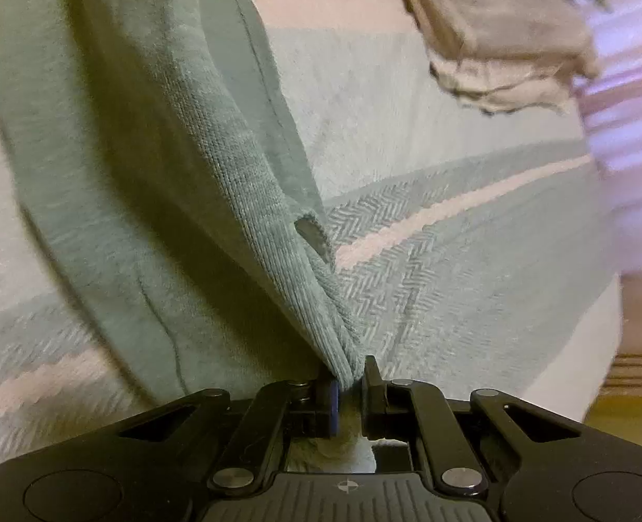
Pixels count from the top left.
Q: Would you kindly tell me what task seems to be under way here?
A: The gripper appears to be picking up or arranging a piece of cloth.
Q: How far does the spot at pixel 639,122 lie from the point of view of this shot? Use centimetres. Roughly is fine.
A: Roughly 108 centimetres.
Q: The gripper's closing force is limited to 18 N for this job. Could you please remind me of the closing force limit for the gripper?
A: The closing force limit is 18 N.
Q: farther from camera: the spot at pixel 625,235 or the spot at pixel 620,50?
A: The spot at pixel 625,235 is the more distant one.
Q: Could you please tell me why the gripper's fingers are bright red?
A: They are actually black.
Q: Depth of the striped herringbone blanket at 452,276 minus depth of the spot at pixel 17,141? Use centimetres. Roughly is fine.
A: The striped herringbone blanket at 452,276 is farther by 34 centimetres.
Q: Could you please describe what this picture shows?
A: A black two-fingered gripper is pinching a piece of soft fabric above a patterned covering, with another bunched cloth lying near the top.
